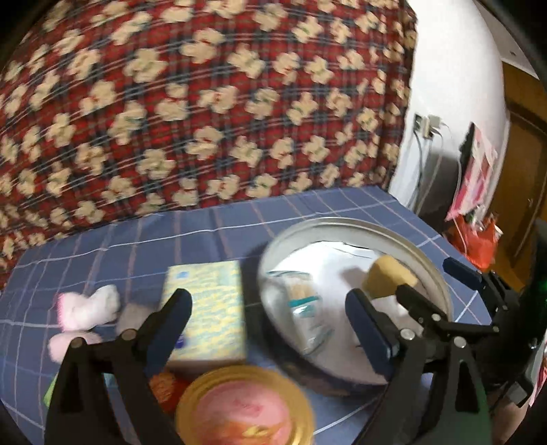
Kindly provide the distance between the spot at (356, 99) and the yellow tissue pack at (209, 308). Use cm.
56.7 centimetres
The spot at (142, 206) vs the yellow tissue pack at (209, 308): how much deeper into the scene is the first? Use cm.
20.8 centimetres
Quick one: depth of the blue checked tablecloth at (212, 222)? Use cm.
42.5 centimetres
How far from the camera would you say the spot at (295, 151) is? Use cm.
48.4 centimetres
Give the depth of the spot at (356, 99) relative to the camera. Use cm.
43.0 centimetres
how much farther is the spot at (411, 136) compared to the spot at (321, 388)
Use cm.
42.4 centimetres
Camera-to-spot at (200, 126) range? Use cm.
35.8 centimetres
In this photo, does the spot at (294, 189) lie less than 110 centimetres from the point the shot was taken from? Answer yes or no.
yes
